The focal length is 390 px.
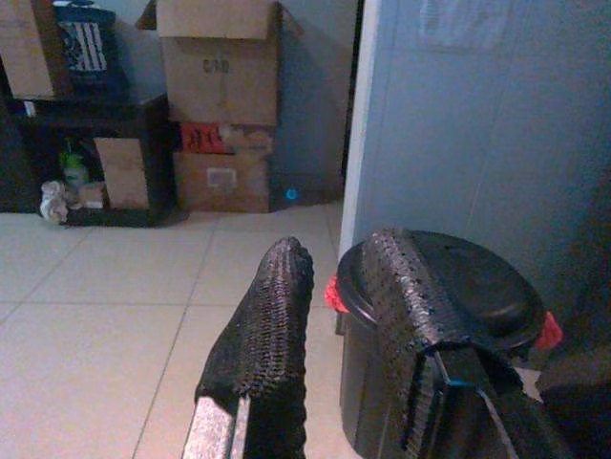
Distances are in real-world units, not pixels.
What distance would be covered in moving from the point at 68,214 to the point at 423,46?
1516 millimetres

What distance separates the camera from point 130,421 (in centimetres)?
90.2

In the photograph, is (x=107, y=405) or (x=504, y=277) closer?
(x=504, y=277)

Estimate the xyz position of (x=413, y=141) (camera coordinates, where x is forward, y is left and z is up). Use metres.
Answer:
(0.947, -0.256, 0.213)

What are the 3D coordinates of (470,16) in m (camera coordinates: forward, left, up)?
(0.826, -0.345, 0.451)

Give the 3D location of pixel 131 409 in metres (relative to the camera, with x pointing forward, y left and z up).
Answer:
(0.928, 0.424, -0.433)

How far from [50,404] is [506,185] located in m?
1.249

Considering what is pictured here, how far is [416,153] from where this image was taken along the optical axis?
0.961m

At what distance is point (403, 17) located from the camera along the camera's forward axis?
0.822 meters

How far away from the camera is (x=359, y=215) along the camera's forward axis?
40.51 inches

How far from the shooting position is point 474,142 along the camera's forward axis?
954 millimetres

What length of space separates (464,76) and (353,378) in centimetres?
70.6

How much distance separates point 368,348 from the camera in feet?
2.299

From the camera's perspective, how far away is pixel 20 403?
3.020 feet

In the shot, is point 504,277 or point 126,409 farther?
point 126,409

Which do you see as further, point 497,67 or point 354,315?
point 497,67

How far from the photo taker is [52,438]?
0.856m

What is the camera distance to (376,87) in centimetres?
88.6

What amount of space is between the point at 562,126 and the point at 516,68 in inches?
7.82

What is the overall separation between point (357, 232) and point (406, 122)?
30.7 centimetres

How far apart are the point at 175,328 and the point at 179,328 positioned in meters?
0.014
